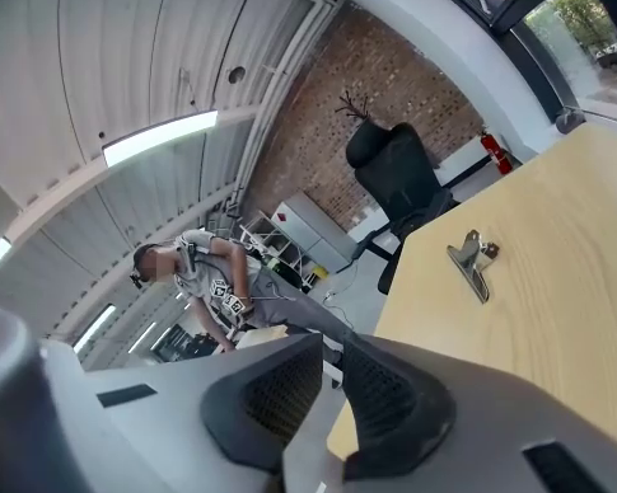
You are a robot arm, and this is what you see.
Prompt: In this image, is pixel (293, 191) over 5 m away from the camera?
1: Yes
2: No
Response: 2

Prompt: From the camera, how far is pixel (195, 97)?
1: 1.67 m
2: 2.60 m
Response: 1

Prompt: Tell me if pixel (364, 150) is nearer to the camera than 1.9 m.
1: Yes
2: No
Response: 1

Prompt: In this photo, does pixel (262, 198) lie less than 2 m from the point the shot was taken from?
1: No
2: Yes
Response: 1

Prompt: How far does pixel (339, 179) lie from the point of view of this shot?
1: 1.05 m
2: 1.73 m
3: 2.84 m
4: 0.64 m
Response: 3

